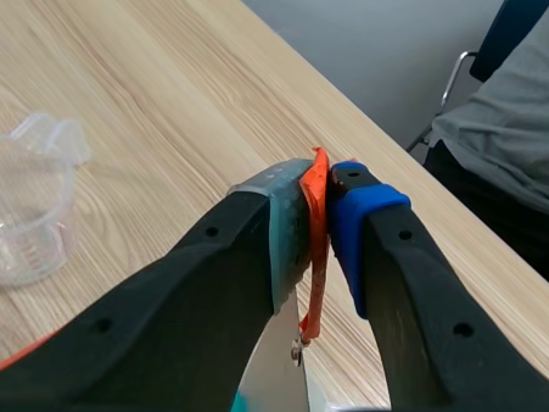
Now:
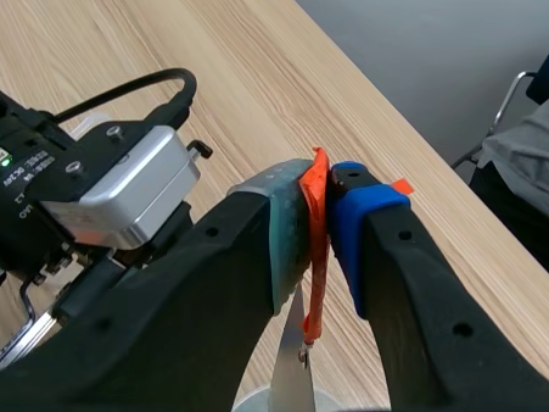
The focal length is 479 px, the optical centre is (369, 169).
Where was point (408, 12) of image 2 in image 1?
[350, 2]
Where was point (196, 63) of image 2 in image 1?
[139, 62]
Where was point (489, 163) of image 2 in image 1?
[440, 142]
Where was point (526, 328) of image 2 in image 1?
[479, 288]
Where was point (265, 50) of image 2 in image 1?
[209, 45]
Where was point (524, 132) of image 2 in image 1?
[469, 109]
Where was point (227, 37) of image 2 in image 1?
[168, 34]
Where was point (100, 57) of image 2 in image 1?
[38, 62]
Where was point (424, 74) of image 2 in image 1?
[371, 62]
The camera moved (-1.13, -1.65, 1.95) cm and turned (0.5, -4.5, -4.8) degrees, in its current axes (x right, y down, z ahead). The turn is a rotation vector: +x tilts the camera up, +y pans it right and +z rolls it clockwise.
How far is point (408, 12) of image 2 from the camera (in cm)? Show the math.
Match in image 1: (350, 2)
Lens distortion: small
Corrected for the turn = (350, 2) rotated by (-0.5, 4.5, 4.8) degrees = (401, 7)
Parallax in x = 401 - 408 = -7 px, too small to triangulate
Estimated depth ≈ 90.8 cm
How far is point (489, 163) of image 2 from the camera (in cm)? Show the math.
Match in image 1: (440, 142)
Lens distortion: small
Corrected for the turn = (440, 142) rotated by (-0.5, 4.5, 4.8) degrees = (481, 154)
Parallax in y = 154 - 163 = -9 px, too small to triangulate
Estimated depth ≈ 79.9 cm
